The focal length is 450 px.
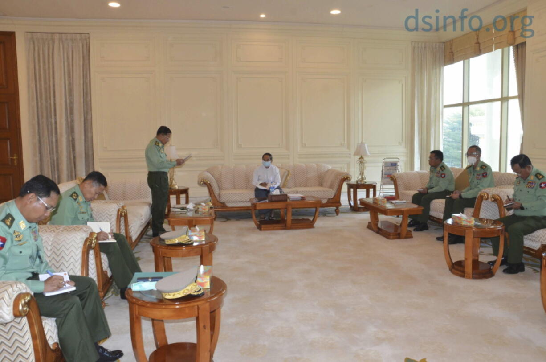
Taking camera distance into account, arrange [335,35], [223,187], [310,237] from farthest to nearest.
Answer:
1. [335,35]
2. [223,187]
3. [310,237]

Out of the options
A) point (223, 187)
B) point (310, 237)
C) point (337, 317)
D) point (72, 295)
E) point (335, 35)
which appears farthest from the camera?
point (335, 35)

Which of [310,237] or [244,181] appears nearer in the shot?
[310,237]

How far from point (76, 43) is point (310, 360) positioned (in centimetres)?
814

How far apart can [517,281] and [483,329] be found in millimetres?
1343

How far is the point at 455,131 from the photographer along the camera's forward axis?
32.3 ft

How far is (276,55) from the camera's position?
937 cm

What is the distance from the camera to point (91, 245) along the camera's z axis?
3330mm

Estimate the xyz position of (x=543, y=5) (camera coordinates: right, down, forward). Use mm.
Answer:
(4124, -2678, 6840)

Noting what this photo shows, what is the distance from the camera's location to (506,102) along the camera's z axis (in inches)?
324

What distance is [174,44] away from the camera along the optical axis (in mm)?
9016

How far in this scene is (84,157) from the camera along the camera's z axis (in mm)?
8945

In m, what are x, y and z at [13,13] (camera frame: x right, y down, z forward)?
(-4.79, -3.09, 8.28)

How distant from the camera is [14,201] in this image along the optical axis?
258 centimetres

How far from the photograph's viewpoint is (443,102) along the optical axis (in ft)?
33.1

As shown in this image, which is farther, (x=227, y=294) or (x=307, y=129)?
(x=307, y=129)

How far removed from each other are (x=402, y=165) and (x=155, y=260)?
24.2ft

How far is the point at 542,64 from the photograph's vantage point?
6.95 meters

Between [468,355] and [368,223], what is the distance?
4.14 m

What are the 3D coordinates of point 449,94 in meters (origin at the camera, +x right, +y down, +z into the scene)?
(3.93, -1.92, 10.01)

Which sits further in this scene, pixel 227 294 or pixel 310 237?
pixel 310 237

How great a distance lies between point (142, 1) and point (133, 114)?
2.31m

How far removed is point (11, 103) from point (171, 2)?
3845 mm
